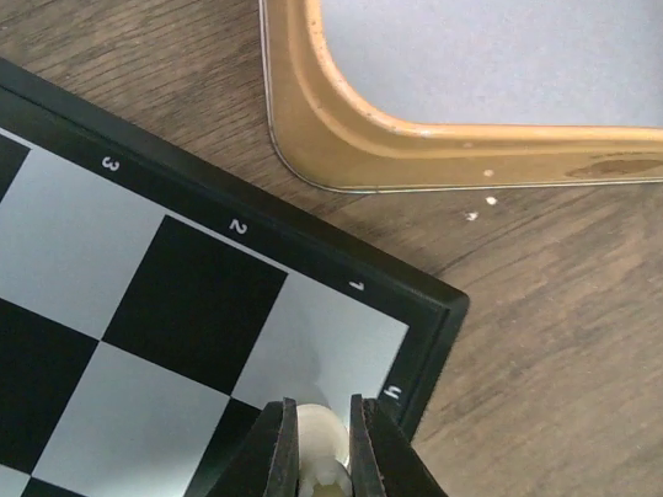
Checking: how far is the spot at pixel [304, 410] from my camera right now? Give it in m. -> The camera is 0.110 metres from the spot at pixel [304, 410].
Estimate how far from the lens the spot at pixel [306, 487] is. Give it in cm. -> Approximately 8.4 centimetres.
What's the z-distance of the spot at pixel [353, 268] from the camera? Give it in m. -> I'd say 0.119 metres.
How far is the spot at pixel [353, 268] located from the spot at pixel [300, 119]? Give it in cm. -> About 3.9 centimetres apart.
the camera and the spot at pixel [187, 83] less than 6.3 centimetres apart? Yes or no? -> no
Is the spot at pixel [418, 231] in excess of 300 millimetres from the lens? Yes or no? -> no
